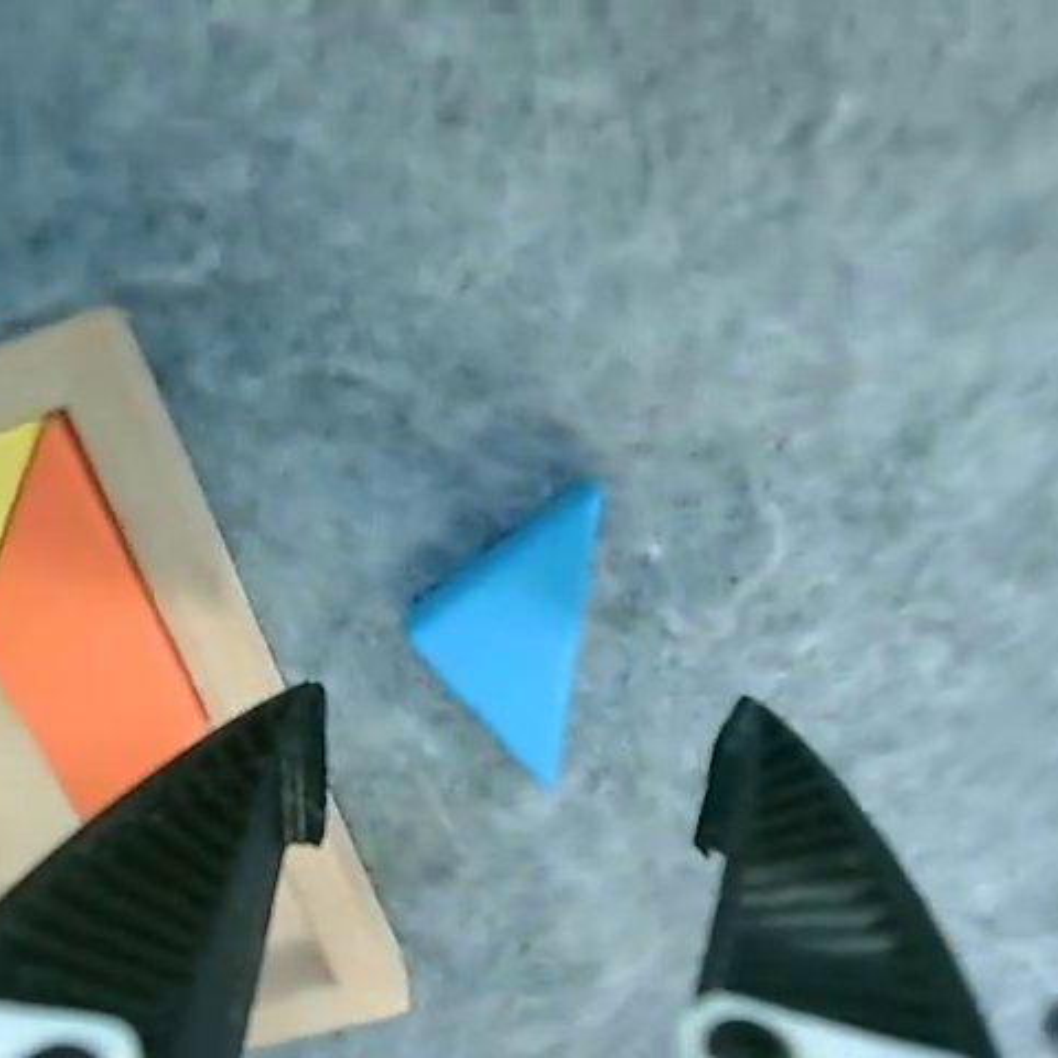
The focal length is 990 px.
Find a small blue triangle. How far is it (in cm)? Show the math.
Position in the image: (497, 629)
Endpoints: (414, 609), (581, 636)
Span in pixels = √((581 - 414)² + (636 - 609)²) = 169 px
Physical span ≈ 2.4 cm
Depth = focal length · physical span / span in pixels = 990 · 2.4 / 169 = 14.1 cm
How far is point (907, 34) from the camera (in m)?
0.118
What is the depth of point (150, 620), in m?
0.139
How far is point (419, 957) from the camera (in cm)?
17.0
